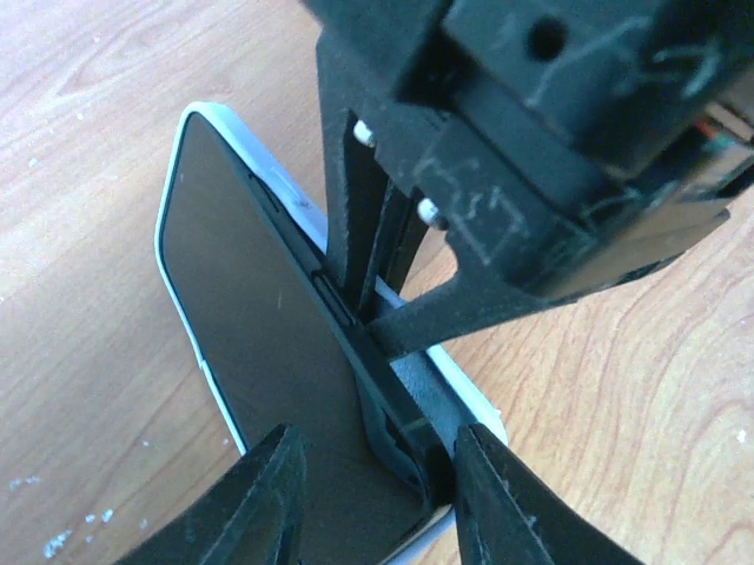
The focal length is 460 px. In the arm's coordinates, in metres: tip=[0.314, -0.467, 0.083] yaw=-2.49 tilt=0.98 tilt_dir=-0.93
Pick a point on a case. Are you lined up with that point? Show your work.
Case: pixel (465, 394)
Going straight down, the gripper lands at: (379, 452)
Gap right in the picture: about 0.019 m
Gap up in the picture: about 0.012 m
Picture right, in the arm's axes = (cos(yaw), sin(yaw)) = (cos(-2.49), sin(-2.49)) = (-0.795, -0.606)
Picture up, in the arm's axes = (-sin(yaw), cos(yaw)) = (0.606, -0.795)
Move = gap right * picture right + gap up * picture up = 0.019 * (-0.795, -0.606) + 0.012 * (0.606, -0.795) = (-0.008, -0.021) m
Goal = tip + move = (0.314, -0.467) + (-0.008, -0.021) = (0.306, -0.488) m
Distance to move = sqrt((-0.008)^2 + (-0.021)^2) = 0.022 m
Lined up (within 0.02 m)? 0.022 >= 0.02, so no
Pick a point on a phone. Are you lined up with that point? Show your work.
Phone: pixel (260, 341)
Going straight down, the gripper lands at: (379, 452)
Gap right in the picture: about -0.033 m
Gap up in the picture: about 0.035 m
Picture right, in the arm's axes = (cos(yaw), sin(yaw)) = (cos(-2.49), sin(-2.49)) = (-0.795, -0.606)
Picture up, in the arm's axes = (-sin(yaw), cos(yaw)) = (0.606, -0.795)
Move = gap right * picture right + gap up * picture up = -0.033 * (-0.795, -0.606) + 0.035 * (0.606, -0.795) = (0.047, -0.008) m
Goal = tip + move = (0.314, -0.467) + (0.047, -0.008) = (0.361, -0.475) m
Distance to move = sqrt(0.047^2 + (-0.008)^2) = 0.048 m
Lined up (within 0.02 m)? 0.048 >= 0.02, so no
